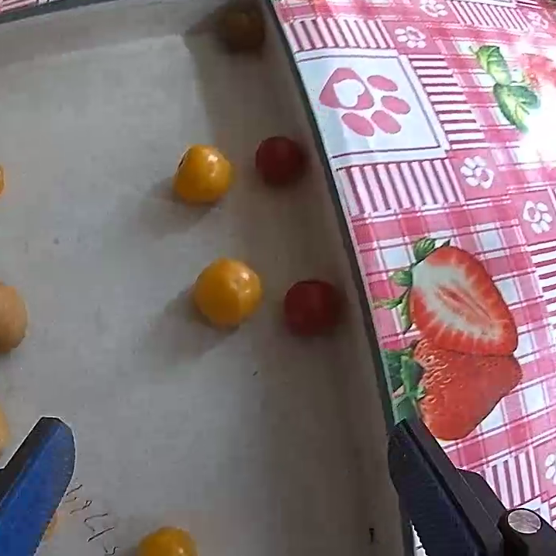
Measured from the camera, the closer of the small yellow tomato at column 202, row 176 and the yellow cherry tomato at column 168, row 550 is the yellow cherry tomato.
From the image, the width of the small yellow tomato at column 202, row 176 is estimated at 2 centimeters.
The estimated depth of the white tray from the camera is 18 centimeters.
